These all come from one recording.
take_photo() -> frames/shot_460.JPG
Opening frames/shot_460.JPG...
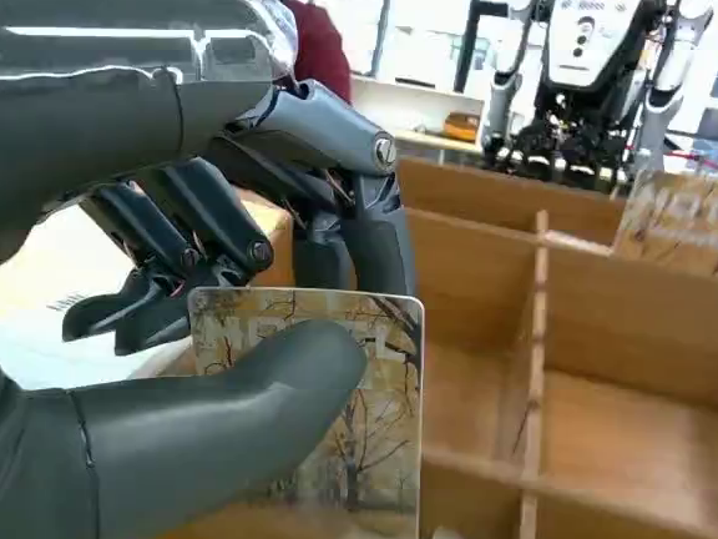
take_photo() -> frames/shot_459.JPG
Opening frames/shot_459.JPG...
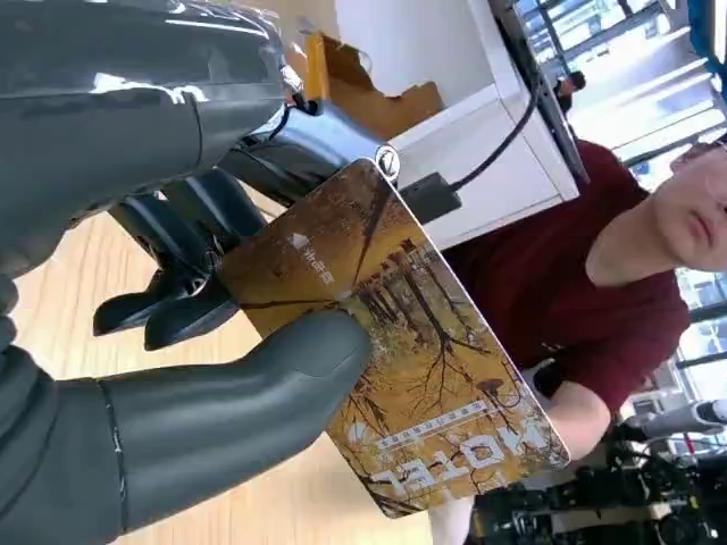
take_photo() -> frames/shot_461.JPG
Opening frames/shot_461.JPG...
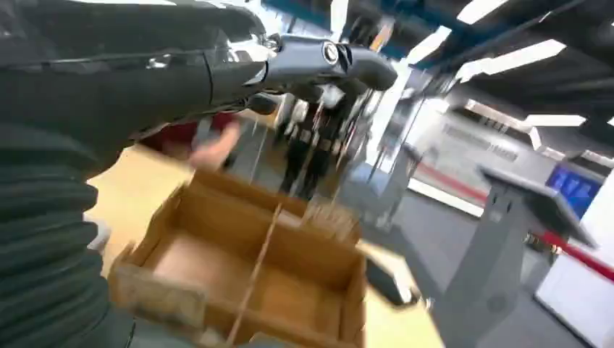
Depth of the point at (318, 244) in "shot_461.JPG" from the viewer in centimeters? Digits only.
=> 31.5
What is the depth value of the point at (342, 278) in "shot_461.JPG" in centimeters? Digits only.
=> 32.7
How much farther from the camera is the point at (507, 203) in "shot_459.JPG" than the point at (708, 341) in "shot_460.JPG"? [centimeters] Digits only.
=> 32.4
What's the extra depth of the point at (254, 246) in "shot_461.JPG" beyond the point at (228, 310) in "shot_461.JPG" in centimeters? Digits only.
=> 10.3
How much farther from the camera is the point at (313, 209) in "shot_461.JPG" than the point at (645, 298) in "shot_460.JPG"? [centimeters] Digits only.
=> 11.0
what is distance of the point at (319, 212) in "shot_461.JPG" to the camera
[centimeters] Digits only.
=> 31.5
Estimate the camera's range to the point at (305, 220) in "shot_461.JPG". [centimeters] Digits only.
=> 31.6
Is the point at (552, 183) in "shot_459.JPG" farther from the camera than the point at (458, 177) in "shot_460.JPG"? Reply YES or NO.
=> YES
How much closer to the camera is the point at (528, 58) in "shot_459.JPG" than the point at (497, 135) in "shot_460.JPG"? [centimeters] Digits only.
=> 194.3
